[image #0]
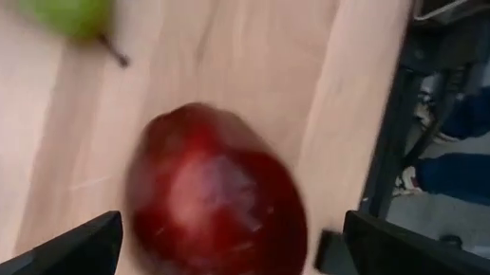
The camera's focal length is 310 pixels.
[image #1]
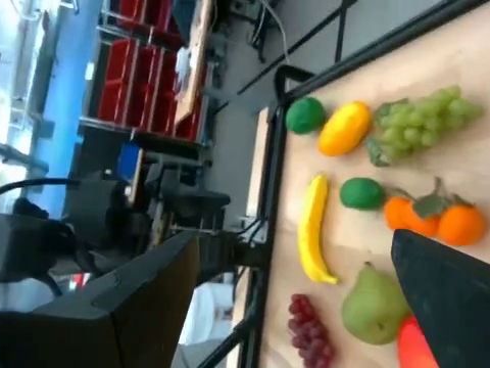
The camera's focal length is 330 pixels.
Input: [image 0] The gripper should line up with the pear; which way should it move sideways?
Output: Left
